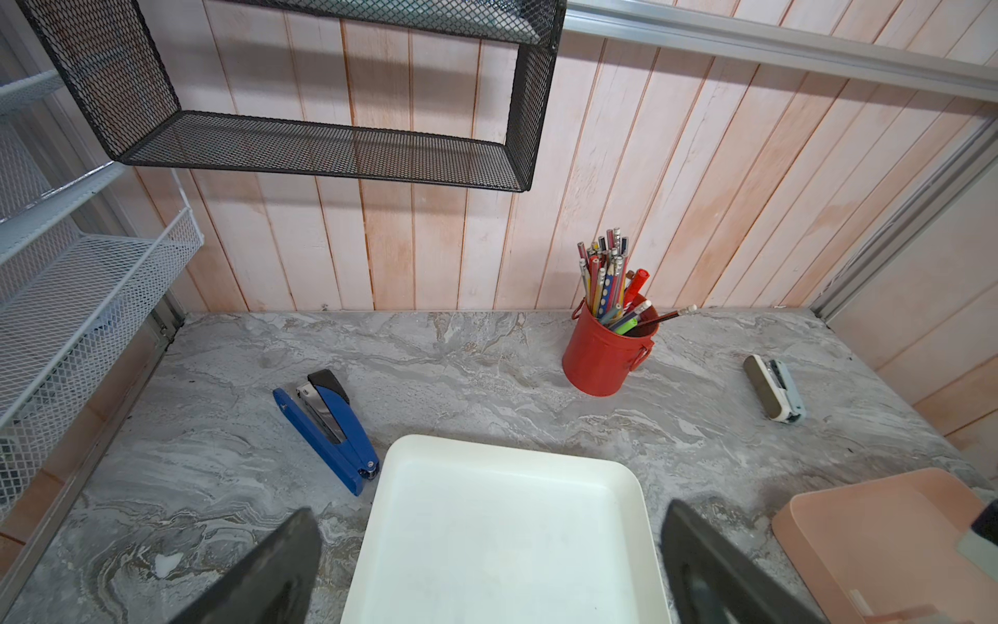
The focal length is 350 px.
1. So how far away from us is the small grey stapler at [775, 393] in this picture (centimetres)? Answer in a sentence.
The small grey stapler at [775, 393] lies at roughly 48.9 cm from the camera.
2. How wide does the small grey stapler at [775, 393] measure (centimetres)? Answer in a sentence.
From the image, the width of the small grey stapler at [775, 393] is estimated at 5.5 cm.
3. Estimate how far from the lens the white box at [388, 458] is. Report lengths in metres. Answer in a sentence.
In this image, the depth of the white box at [388, 458] is roughly 0.350 m.
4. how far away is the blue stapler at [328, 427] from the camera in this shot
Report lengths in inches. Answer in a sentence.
The range from the camera to the blue stapler at [328, 427] is 15.1 in.
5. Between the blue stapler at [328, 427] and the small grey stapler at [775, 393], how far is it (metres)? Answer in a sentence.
The actual distance between the small grey stapler at [775, 393] and the blue stapler at [328, 427] is close to 0.587 m.
